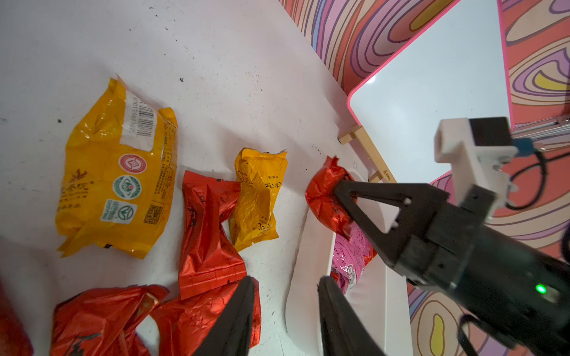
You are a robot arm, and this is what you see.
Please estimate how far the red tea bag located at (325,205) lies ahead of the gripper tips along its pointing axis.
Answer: Approximately 99 mm.
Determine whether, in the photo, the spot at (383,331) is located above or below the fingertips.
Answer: Below.
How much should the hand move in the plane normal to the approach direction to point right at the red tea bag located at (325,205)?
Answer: 39 mm to the right, 25 mm down.
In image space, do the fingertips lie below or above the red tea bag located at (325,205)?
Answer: Below.
